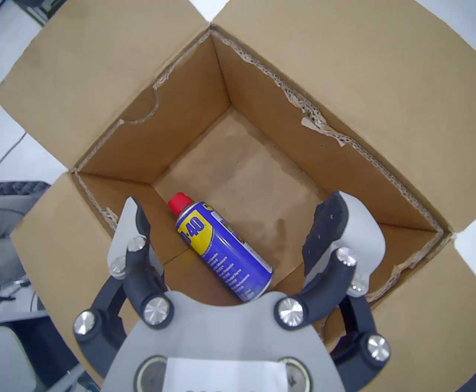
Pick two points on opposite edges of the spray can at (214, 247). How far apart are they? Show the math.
True size ≈ 6.2 cm
Edge pixels: (202, 260), (233, 229)
Apparent size = sqrt((233 - 202)^2 + (260 - 229)^2) = 44 px
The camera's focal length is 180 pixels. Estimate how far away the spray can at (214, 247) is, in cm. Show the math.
Depth = focal length * true size / apparent size = 180 * 6.2 / 44 = 25.4 cm
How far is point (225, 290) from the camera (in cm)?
25.2
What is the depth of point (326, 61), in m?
0.150
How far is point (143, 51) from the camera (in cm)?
17.8
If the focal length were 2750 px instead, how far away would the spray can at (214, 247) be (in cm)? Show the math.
Depth = focal length * true size / apparent size = 2750 * 6.2 / 44 = 387.5 cm
